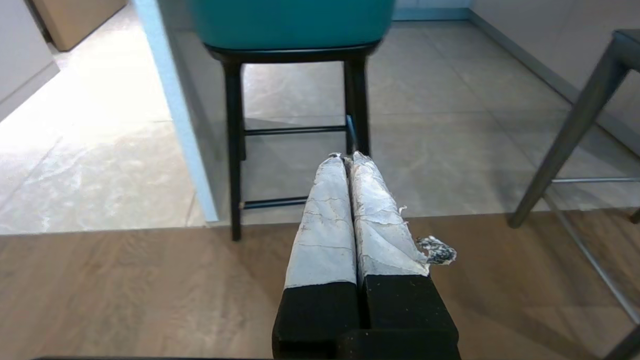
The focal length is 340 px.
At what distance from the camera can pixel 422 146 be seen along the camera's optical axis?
1.30 m

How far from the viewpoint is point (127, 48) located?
2016 millimetres

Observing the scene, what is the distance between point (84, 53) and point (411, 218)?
6.873 feet

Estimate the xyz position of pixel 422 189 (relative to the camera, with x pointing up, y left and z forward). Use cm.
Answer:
(-3.2, -33.9, 113.2)

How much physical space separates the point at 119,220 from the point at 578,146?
1651 mm

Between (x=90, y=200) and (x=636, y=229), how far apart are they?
66.42 inches

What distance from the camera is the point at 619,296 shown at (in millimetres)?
716

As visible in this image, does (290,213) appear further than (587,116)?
Yes

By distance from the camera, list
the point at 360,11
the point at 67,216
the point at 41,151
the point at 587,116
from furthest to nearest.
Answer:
the point at 41,151 > the point at 67,216 > the point at 587,116 > the point at 360,11

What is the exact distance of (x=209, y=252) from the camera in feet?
3.06

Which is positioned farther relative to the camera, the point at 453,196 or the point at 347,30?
the point at 453,196

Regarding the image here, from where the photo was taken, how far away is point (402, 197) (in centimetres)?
110.4

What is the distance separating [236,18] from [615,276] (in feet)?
3.65

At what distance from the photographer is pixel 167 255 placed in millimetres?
923

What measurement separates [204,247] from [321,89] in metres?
0.99

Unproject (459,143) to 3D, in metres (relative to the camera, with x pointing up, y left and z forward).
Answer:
(0.142, -0.543, 1.330)

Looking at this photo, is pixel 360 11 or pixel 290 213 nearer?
pixel 360 11

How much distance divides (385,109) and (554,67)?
32.89 inches

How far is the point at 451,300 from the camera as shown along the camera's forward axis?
847 mm

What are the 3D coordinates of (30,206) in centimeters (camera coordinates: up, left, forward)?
(-8.5, 92.2, 105.4)

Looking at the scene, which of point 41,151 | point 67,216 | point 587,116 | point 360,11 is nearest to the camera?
point 360,11

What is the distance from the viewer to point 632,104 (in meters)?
1.22

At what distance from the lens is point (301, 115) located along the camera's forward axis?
1457 mm
